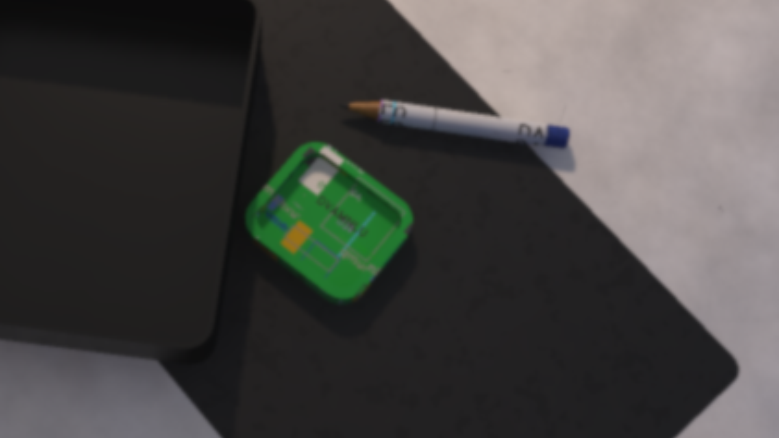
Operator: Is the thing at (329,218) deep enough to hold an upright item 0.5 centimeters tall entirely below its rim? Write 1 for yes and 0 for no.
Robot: 1
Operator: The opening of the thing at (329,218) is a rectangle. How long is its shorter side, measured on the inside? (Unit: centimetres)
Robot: 6.2 centimeters.
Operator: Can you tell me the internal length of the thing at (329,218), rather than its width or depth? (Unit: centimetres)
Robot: 7.3 centimeters.
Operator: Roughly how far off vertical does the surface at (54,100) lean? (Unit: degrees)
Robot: 90 degrees.
